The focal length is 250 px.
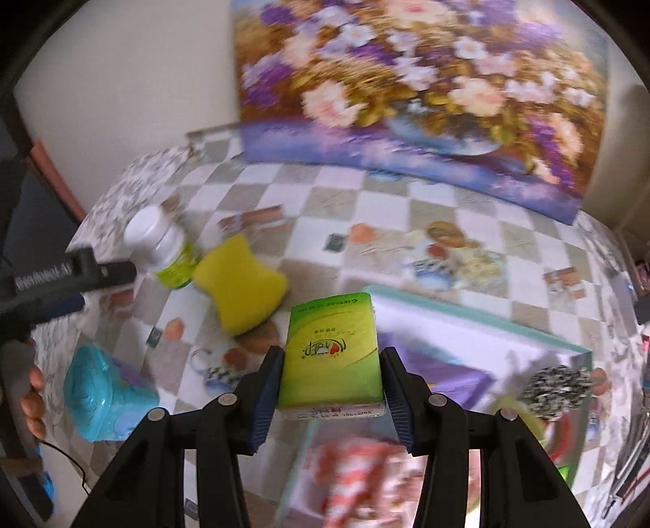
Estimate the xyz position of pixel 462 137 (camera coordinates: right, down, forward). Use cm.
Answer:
(18.2, -20.3, 26.1)

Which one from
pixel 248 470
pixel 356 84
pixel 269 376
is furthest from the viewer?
pixel 356 84

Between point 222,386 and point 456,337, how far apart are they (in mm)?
231

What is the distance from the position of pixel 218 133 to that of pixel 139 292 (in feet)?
1.088

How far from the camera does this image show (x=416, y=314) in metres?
0.226

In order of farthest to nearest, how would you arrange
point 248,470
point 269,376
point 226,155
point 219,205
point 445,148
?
1. point 226,155
2. point 219,205
3. point 445,148
4. point 248,470
5. point 269,376

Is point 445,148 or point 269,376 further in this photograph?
point 445,148

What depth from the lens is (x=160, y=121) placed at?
413 millimetres

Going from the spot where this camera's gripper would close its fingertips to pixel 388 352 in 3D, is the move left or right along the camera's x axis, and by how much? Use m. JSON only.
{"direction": "right", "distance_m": 0.025}

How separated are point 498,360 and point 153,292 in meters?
0.411

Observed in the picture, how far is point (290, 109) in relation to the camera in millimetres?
295

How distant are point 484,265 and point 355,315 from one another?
0.710 ft

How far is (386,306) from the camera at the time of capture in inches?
9.12

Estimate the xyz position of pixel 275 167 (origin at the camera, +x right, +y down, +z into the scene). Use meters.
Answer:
(-0.086, -0.191, 0.362)

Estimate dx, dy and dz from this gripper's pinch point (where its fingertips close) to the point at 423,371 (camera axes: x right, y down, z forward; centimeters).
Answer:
(6.1, 2.0, 2.2)

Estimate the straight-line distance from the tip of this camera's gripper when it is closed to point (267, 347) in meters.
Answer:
0.119

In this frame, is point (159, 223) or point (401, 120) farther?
point (401, 120)

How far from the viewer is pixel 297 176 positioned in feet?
1.124

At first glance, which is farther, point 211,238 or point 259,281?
point 211,238

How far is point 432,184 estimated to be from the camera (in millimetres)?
318

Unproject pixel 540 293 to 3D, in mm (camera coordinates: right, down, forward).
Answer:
(261, 8, 227)

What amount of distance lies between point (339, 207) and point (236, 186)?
6.81 inches

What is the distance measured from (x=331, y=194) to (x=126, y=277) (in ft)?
0.861

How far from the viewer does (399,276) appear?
0.253 metres

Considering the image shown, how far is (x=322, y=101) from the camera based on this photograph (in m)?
0.278

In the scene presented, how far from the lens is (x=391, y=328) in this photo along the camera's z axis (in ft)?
0.737

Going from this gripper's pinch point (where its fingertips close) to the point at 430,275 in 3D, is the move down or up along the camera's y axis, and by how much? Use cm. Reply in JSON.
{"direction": "up", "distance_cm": 4.7}
